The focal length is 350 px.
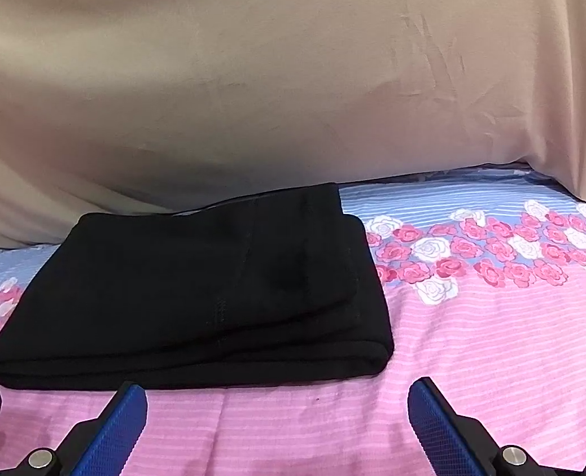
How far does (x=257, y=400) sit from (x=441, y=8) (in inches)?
12.99

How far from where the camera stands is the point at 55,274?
0.274 meters

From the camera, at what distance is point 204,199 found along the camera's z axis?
39.3cm

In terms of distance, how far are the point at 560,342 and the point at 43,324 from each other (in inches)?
15.09

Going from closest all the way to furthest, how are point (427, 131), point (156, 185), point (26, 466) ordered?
point (26, 466), point (427, 131), point (156, 185)

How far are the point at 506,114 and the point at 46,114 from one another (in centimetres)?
47.0

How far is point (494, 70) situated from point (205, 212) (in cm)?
31.3

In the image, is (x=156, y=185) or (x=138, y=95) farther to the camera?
(x=156, y=185)

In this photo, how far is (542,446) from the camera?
12.1 cm

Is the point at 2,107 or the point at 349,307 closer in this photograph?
the point at 349,307

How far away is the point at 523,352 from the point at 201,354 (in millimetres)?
202

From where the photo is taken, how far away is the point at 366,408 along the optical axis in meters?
0.168

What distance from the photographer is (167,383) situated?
0.188 meters

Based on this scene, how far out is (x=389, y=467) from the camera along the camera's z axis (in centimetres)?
13.5

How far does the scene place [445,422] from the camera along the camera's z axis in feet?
0.267

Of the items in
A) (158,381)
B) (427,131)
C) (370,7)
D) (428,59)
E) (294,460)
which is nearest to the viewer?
(294,460)

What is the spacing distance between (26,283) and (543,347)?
54.0 centimetres

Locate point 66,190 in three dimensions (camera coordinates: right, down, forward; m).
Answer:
(-0.286, -0.071, 0.376)

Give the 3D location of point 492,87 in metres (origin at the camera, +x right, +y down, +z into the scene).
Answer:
(0.193, -0.154, 0.278)

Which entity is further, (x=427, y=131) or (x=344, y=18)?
(x=427, y=131)

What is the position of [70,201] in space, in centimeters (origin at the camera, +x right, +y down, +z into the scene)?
(-29.2, -5.8, 39.6)

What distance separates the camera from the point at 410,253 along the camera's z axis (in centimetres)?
29.0

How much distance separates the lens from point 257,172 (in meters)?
0.353
